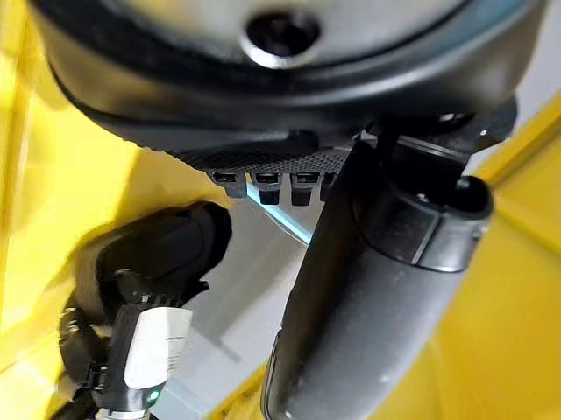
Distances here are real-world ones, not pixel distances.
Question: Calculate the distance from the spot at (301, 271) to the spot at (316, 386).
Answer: 3.1 centimetres

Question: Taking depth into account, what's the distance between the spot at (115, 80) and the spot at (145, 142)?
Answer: 2.0 centimetres

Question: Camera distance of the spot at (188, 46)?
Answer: 4.8 centimetres

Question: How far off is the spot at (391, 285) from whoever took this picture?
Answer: 6.0 centimetres

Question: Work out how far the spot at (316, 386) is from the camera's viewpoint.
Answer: 7.3 centimetres

